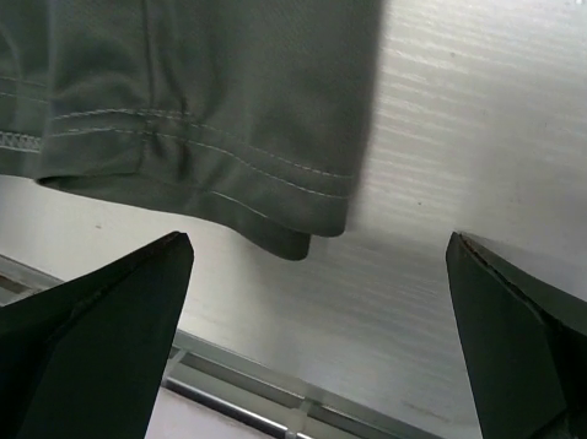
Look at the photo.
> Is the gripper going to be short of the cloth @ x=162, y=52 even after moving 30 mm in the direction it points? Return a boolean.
true
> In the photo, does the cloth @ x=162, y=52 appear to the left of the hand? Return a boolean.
true
